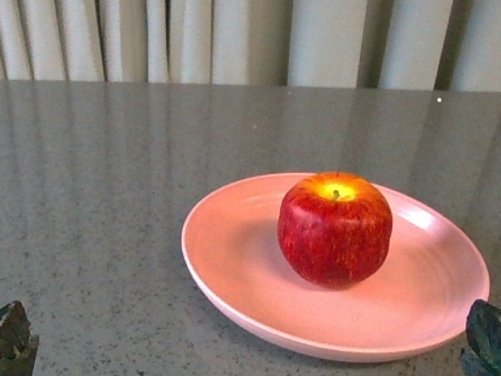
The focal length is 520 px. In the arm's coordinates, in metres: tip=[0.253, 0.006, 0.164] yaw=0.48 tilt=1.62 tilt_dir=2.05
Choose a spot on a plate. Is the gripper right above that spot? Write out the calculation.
Plate: at (408, 309)
Going straight down, the gripper lands: below the picture
Error right in the picture ~ 0.131 m
Error up in the picture ~ 0.172 m
Picture right, in the arm's axes = (cos(yaw), sin(yaw)) = (cos(0.48), sin(0.48)) = (0.887, 0.462)
Picture up, in the arm's axes = (-sin(yaw), cos(yaw)) = (-0.462, 0.887)
Move = error right * picture right + error up * picture up = 0.131 * (0.887, 0.462) + 0.172 * (-0.462, 0.887) = (0.037, 0.213) m
Target = tip + move = (0.253, 0.006) + (0.037, 0.213) = (0.290, 0.219) m
Length of the move = sqrt(0.037**2 + 0.213**2) = 0.216 m
Lined up (within 0.02 m)? 0.216 >= 0.02, so no
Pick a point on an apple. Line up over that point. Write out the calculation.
Apple: at (336, 216)
Going straight down, the gripper lands: below the picture
Error right in the picture ~ 0.080 m
Error up in the picture ~ 0.184 m
Picture right, in the arm's axes = (cos(yaw), sin(yaw)) = (cos(0.48), sin(0.48)) = (0.887, 0.462)
Picture up, in the arm's axes = (-sin(yaw), cos(yaw)) = (-0.462, 0.887)
Move = error right * picture right + error up * picture up = 0.080 * (0.887, 0.462) + 0.184 * (-0.462, 0.887) = (-0.014, 0.200) m
Target = tip + move = (0.253, 0.006) + (-0.014, 0.200) = (0.239, 0.206) m
Length of the move = sqrt((-0.014)**2 + 0.200**2) = 0.200 m
Lined up already (within 0.02 m)? 0.200 >= 0.02, so no
